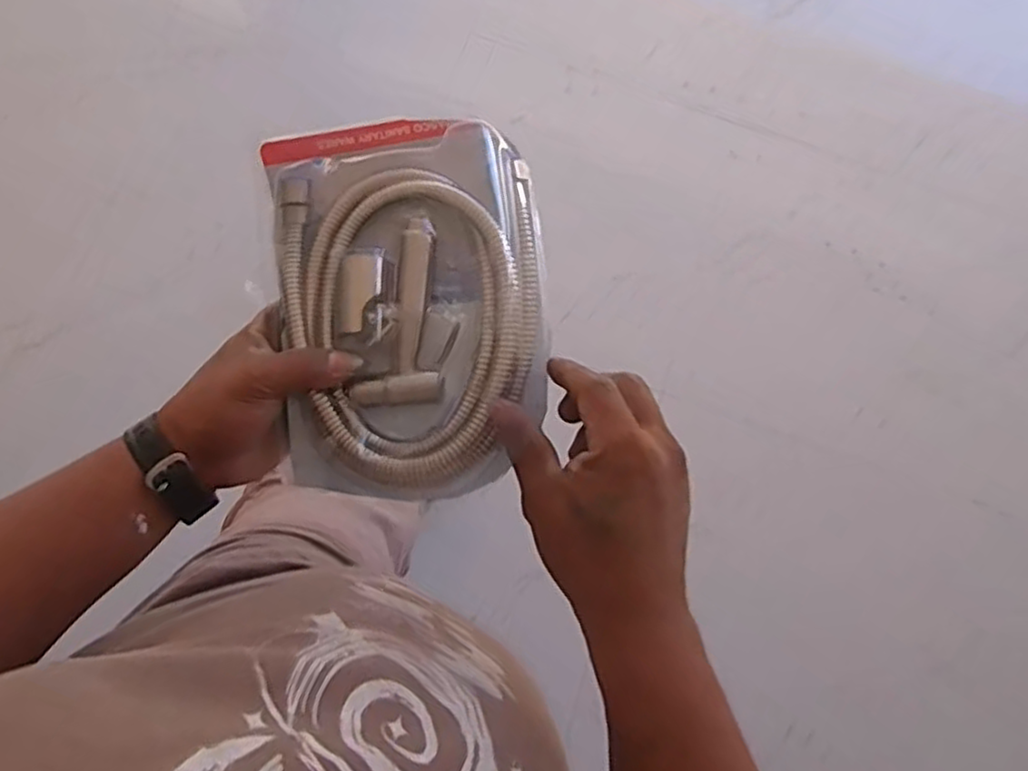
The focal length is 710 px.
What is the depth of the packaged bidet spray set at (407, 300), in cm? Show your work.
Edge pixels: (402, 118), (402, 501)
True span ≈ 23.2 cm
Span in the image = 501 − 118 = 383 px
Distance = focal length × true span ÷ span in the image = 710 × 23.2 ÷ 383 = 43.0 cm
